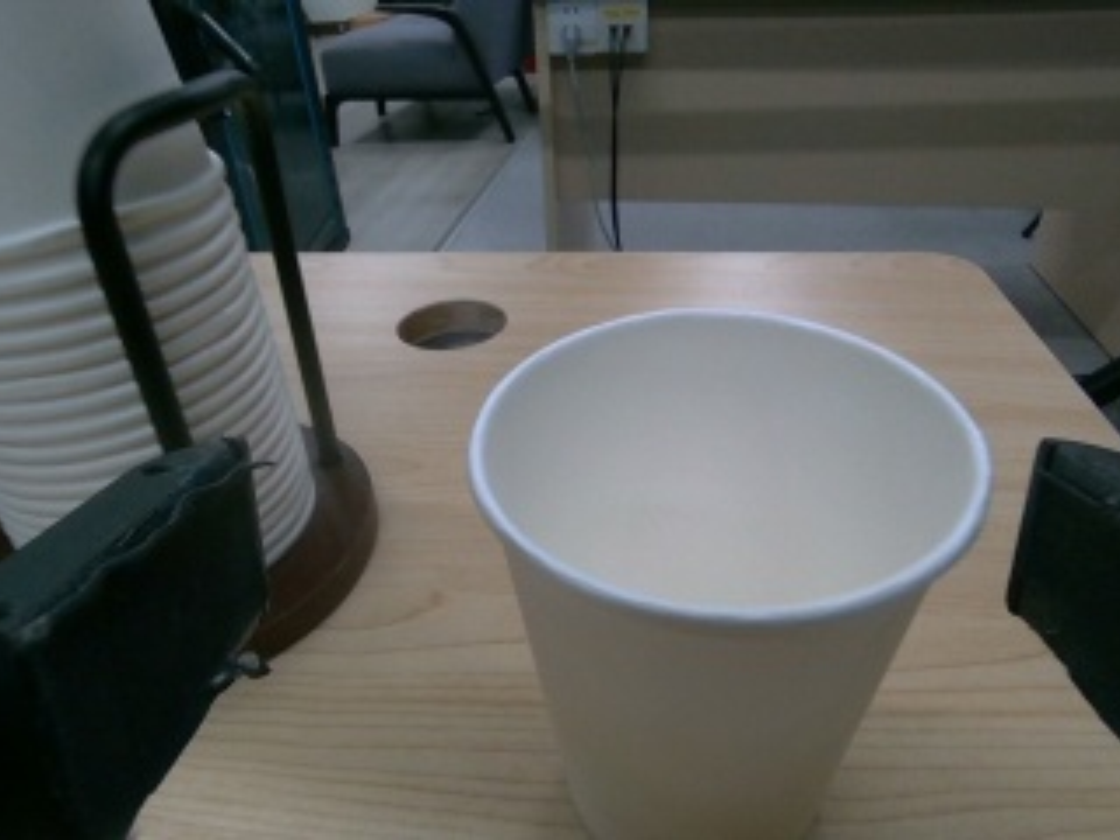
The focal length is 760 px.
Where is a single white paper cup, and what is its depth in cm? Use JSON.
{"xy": [729, 561], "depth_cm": 16.4}
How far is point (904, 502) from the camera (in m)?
0.124
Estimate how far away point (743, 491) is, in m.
0.156
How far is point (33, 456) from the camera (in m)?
0.163
